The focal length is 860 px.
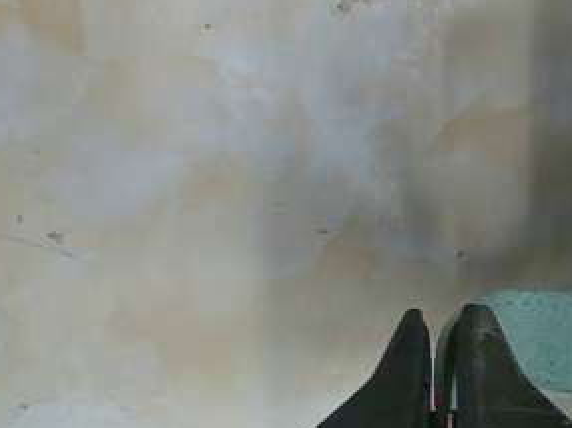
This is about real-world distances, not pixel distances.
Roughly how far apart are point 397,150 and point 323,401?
51 mm

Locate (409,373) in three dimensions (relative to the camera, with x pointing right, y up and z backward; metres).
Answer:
(0.016, -0.020, -0.109)

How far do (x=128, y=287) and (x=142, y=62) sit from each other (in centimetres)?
3.8

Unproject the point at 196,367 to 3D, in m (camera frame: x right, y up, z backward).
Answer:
(-0.015, -0.027, -0.158)

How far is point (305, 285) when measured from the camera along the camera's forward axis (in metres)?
0.157

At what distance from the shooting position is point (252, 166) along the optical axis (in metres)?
0.148

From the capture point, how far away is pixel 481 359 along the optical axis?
0.112 meters

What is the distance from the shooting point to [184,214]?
148 mm

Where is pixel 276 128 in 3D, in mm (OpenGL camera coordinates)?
(-1, 14, -147)

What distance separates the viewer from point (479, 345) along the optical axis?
11.9 centimetres

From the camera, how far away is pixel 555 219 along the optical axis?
0.165m

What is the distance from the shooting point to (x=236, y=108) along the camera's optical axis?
0.144 meters

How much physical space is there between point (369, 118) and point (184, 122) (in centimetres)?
3.1

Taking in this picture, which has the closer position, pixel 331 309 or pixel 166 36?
pixel 166 36

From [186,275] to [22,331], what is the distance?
27mm

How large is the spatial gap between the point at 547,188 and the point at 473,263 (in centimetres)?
2.1

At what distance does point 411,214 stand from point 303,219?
2.0 centimetres

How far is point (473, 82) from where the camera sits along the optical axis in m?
0.152

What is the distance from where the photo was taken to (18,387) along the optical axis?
152 millimetres
